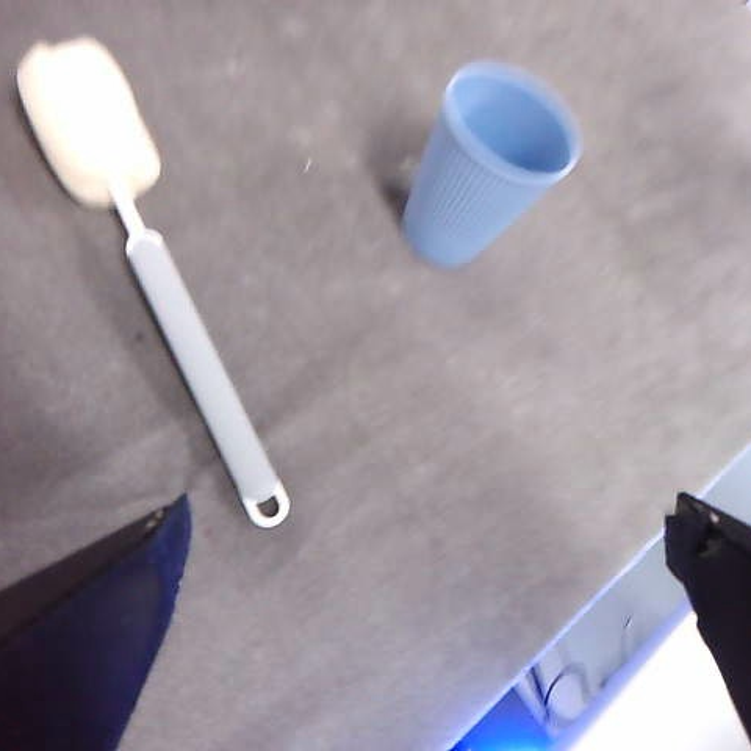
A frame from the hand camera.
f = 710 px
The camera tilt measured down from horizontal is 58°.
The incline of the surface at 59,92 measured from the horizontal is 24°.
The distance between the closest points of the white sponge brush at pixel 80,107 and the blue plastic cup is 0.135 m.
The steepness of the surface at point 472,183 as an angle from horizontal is 77°.
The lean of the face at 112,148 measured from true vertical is 48°.
